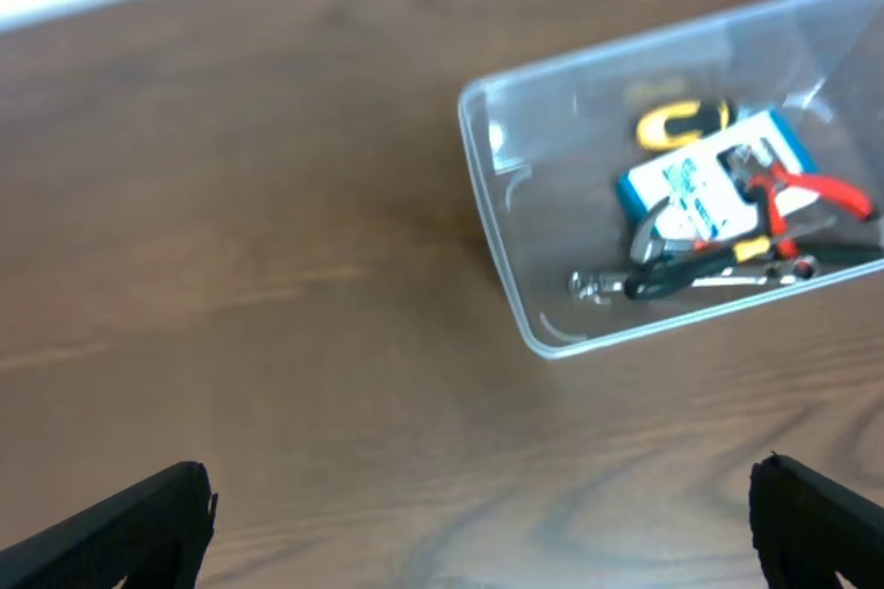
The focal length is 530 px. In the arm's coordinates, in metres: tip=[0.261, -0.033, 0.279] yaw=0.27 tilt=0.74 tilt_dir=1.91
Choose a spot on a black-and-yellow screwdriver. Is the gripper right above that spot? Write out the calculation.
Black-and-yellow screwdriver: pixel (660, 278)
Where the gripper would land: (512, 459)
Offset right in the picture ≈ 0.104 m
Offset up in the picture ≈ 0.123 m
Picture right, in the arm's axes = (cos(yaw), sin(yaw)) = (cos(0.27), sin(0.27)) = (0.964, 0.267)
Picture up, in the arm's axes = (-sin(yaw), cos(yaw)) = (-0.267, 0.964)
Move = offset right × picture right + offset up × picture up = 0.104 × (0.964, 0.267) + 0.123 × (-0.267, 0.964) = (0.067, 0.146) m
New position = tip + move = (0.261, -0.033) + (0.067, 0.146) = (0.328, 0.113) m
Distance to move = √(0.067² + 0.146²) = 0.161 m
Lined up (within 0.02 m)? 0.161 ≥ 0.02, so no
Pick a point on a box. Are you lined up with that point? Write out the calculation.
Box: pixel (871, 72)
Where the gripper would land: (512, 459)
Offset right in the picture ≈ 0.262 m
Offset up in the picture ≈ 0.271 m
Picture right, in the arm's axes = (cos(yaw), sin(yaw)) = (cos(0.27), sin(0.27)) = (0.964, 0.267)
Picture up, in the arm's axes = (-sin(yaw), cos(yaw)) = (-0.267, 0.964)
Move = offset right × picture right + offset up × picture up = 0.262 × (0.964, 0.267) + 0.271 × (-0.267, 0.964) = (0.180, 0.331) m
New position = tip + move = (0.261, -0.033) + (0.180, 0.331) = (0.441, 0.298) m
Distance to move = √(0.180² + 0.331²) = 0.377 m
Lined up (within 0.02 m)? 0.377 ≥ 0.02, so no
